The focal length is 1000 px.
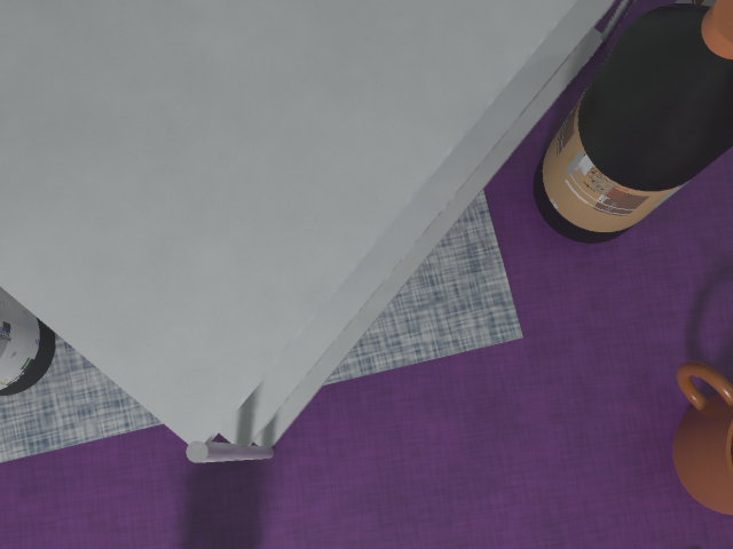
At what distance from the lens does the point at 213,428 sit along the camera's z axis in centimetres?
39.6

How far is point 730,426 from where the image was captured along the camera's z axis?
641 mm

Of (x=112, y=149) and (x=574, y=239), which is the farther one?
(x=574, y=239)

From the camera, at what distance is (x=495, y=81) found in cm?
42.3

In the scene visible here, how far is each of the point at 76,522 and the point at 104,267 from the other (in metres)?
0.385

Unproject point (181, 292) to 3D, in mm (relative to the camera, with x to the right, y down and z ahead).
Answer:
(-75, 7, 405)

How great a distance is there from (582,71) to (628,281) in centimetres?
17.2

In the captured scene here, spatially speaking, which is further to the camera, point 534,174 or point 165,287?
point 534,174

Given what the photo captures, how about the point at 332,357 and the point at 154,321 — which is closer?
the point at 154,321

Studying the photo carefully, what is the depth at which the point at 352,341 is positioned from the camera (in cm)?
73.8

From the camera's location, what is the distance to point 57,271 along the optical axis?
0.406 metres

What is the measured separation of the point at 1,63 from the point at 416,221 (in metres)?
0.251

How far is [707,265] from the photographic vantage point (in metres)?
0.769

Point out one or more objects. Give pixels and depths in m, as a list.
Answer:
- mug (706, 439): 0.677 m

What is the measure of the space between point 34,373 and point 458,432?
0.313 m

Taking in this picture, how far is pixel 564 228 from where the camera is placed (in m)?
0.753

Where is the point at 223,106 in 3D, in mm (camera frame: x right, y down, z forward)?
(-60, -70, 419)

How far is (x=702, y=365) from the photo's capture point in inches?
26.53
